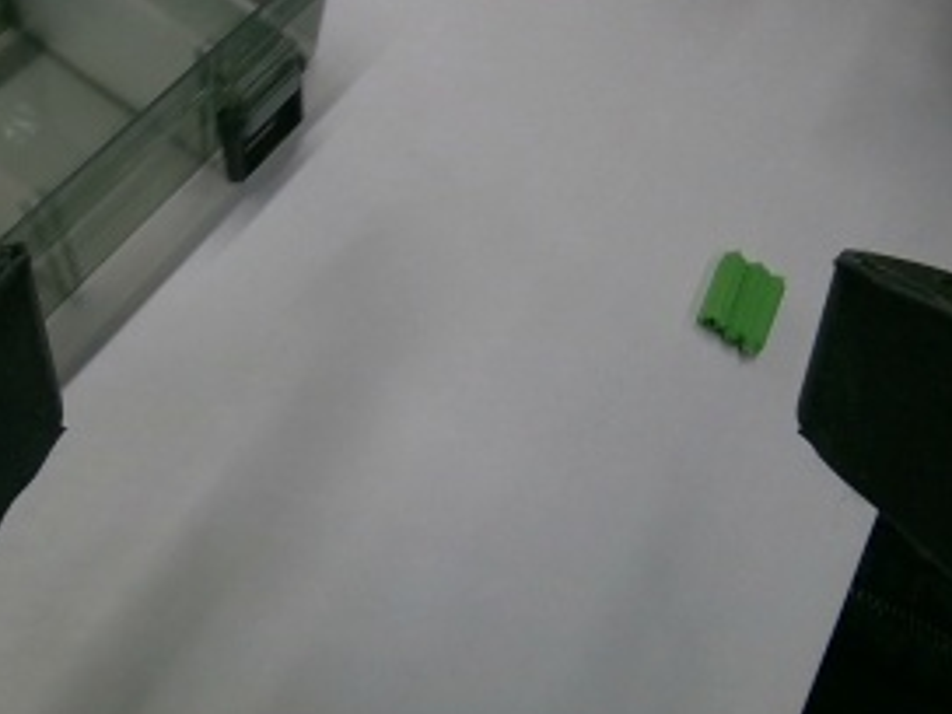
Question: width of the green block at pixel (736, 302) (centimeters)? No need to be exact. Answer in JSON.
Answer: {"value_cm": 2}

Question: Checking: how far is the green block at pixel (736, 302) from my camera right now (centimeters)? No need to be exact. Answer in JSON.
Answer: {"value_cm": 21}

